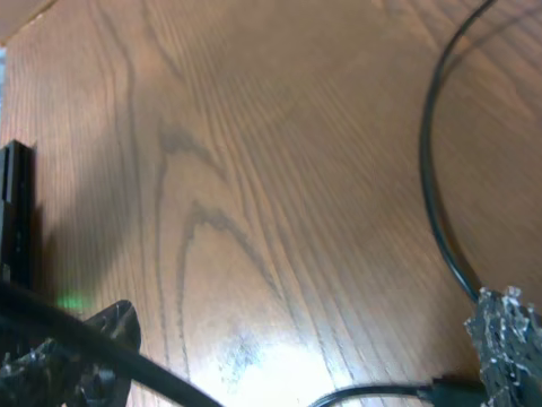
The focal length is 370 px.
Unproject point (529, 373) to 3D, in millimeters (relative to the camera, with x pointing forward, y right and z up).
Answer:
(78, 58, -38)

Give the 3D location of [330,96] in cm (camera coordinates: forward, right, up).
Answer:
(28.1, 4.6, 8.3)

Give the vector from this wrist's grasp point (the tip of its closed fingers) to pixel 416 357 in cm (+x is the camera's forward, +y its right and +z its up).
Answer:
(8.4, 6.6, -4.3)

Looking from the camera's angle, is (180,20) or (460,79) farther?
(180,20)

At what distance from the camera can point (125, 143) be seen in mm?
374

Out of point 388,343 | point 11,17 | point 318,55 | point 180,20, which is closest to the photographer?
point 388,343

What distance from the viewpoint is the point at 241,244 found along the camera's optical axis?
0.26m

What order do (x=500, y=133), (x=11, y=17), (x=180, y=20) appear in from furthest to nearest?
1. (x=11, y=17)
2. (x=180, y=20)
3. (x=500, y=133)

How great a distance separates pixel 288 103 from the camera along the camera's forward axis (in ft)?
0.98

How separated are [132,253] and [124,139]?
13.4cm

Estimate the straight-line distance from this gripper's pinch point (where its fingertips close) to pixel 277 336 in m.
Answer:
0.13

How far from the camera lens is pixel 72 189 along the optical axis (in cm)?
37.9

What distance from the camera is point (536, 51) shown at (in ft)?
0.72

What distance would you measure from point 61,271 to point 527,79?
1.263 feet

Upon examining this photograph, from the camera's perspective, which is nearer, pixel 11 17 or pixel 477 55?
pixel 477 55

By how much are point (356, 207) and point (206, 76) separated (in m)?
0.22

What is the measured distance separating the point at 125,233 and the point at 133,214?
0.058 ft

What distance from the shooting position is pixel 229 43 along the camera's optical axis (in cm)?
37.3

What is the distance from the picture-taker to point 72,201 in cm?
37.0

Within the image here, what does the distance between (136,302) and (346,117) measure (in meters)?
0.21

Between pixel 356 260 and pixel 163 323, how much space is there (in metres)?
0.14

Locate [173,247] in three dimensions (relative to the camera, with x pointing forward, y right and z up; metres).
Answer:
(0.284, -0.073, -0.033)

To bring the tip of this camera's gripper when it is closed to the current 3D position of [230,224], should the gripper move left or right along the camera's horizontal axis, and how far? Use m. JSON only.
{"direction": "left", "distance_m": 0.035}

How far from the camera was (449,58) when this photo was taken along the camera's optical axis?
0.812ft

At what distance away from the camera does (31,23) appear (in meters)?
0.67

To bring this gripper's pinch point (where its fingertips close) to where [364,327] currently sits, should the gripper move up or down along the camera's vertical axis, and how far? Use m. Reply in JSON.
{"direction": "down", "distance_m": 0.033}
